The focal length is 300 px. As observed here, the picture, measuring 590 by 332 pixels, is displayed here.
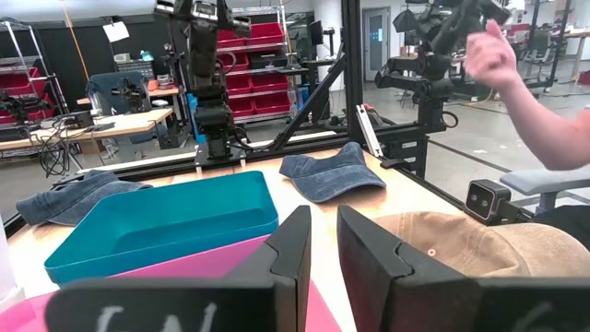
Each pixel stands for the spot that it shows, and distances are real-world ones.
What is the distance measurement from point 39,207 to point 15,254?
0.281ft

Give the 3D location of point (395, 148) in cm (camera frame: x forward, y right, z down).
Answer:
(85.6, 28.0, -6.0)

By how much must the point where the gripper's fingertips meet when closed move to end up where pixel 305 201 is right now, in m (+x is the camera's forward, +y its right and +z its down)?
(0.435, 0.005, 0.040)

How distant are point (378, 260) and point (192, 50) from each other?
0.640 meters

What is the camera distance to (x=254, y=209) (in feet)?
1.735

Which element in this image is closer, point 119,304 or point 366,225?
point 119,304

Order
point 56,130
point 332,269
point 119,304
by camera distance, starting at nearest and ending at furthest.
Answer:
point 119,304
point 332,269
point 56,130

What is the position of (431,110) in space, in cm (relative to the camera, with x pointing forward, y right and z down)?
(84.4, 38.1, -16.7)

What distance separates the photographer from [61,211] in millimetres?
548

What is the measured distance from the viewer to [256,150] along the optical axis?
0.793m

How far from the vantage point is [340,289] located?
34.3cm

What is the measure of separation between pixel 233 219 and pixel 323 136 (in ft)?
1.405

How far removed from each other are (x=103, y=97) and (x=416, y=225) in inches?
125.31

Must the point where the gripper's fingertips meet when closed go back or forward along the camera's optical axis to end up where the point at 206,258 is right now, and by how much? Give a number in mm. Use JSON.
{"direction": "forward", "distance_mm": 203}

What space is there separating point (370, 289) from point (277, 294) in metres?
0.041

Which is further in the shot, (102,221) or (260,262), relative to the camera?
(102,221)

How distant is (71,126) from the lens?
2072 mm

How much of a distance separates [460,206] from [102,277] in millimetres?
496

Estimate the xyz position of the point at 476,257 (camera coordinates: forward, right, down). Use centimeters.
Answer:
(30.7, 18.5, 9.2)

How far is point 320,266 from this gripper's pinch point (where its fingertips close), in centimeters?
29.2

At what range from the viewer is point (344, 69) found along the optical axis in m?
0.795

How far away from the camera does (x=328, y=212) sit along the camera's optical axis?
0.502 metres

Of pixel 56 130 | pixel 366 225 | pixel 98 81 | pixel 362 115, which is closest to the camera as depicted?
pixel 366 225

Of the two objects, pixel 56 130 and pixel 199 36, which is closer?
pixel 199 36

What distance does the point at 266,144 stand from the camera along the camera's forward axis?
0.813 meters

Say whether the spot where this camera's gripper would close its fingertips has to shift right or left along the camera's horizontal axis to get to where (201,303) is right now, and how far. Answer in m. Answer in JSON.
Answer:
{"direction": "left", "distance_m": 0.021}

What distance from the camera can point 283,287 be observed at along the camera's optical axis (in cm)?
4.8
